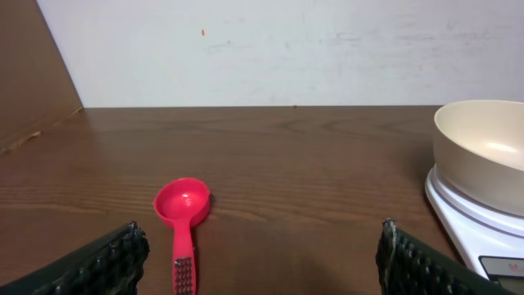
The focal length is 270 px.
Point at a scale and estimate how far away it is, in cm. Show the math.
Pixel: (485, 229)
Endpoints: (462, 258), (491, 207)
Apparent span = √((491 - 462)² + (258 - 207)²) = 59 px
Real span ≈ 6.0 cm
Distance = focal length × real span / apparent span = 270 × 6.0 / 59 = 27.5 cm
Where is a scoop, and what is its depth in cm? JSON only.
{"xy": [181, 203], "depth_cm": 34.1}
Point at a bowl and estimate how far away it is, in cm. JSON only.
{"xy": [479, 125], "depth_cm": 34.1}
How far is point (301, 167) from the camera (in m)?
0.410
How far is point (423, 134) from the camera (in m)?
0.471
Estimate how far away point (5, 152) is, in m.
0.499
